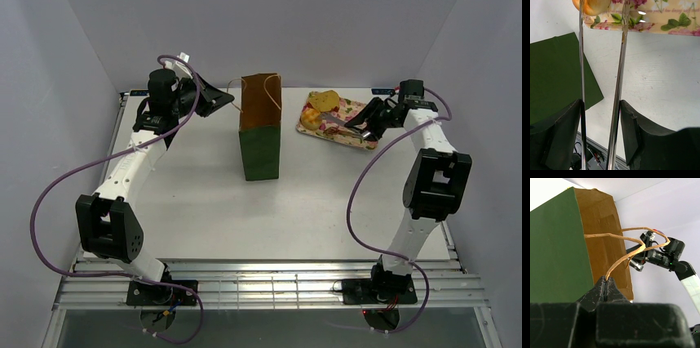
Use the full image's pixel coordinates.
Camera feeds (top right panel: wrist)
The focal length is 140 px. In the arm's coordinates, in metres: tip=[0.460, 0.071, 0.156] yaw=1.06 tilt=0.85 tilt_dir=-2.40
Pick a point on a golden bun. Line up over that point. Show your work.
Golden bun: at (593, 5)
Spot straight below the gripper: (665, 62)
Gap right in the picture ≈ -0.126 m
Gap up in the picture ≈ 0.073 m
Picture right, in the arm's axes = (cos(yaw), sin(yaw)) = (cos(1.06), sin(1.06)) = (0.489, 0.872)
Picture up, in the arm's axes = (-sin(yaw), cos(yaw)) = (-0.872, 0.489)
Move = gap right * picture right + gap up * picture up = -0.126 * (0.489, 0.872) + 0.073 * (-0.872, 0.489) = (-0.125, -0.074) m
Goal = tip + move = (0.460, 0.071) + (-0.125, -0.074) = (0.335, -0.003) m
Length of the move = sqrt((-0.125)^2 + (-0.074)^2) = 0.145 m
Lined up before the move (within 0.02 m)? 0.145 >= 0.02, so no
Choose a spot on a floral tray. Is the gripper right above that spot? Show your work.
Floral tray: at (670, 21)
Spot straight below the gripper: (665, 62)
Gap right in the picture ≈ -0.007 m, ignoring height (the point only appears right of the landing spot because of the viewpoint)
Gap up in the picture ≈ 0.061 m
Picture right, in the arm's axes = (cos(yaw), sin(yaw)) = (cos(1.06), sin(1.06)) = (0.489, 0.872)
Picture up, in the arm's axes = (-sin(yaw), cos(yaw)) = (-0.872, 0.489)
Move = gap right * picture right + gap up * picture up = -0.007 * (0.489, 0.872) + 0.061 * (-0.872, 0.489) = (-0.057, 0.024) m
Goal = tip + move = (0.460, 0.071) + (-0.057, 0.024) = (0.403, 0.095) m
Length of the move = sqrt((-0.057)^2 + 0.024^2) = 0.062 m
Lined up (within 0.02 m)? 0.062 >= 0.02, so no
